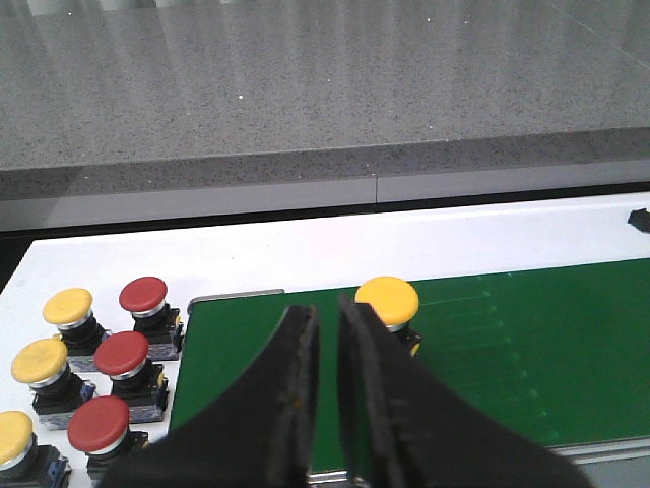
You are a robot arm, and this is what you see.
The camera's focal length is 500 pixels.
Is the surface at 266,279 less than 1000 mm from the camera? yes
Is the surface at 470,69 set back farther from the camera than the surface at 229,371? yes
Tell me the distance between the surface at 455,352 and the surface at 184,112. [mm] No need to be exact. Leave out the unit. 453
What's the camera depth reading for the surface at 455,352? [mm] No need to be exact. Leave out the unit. 359
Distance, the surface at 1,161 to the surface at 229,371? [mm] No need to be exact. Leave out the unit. 394
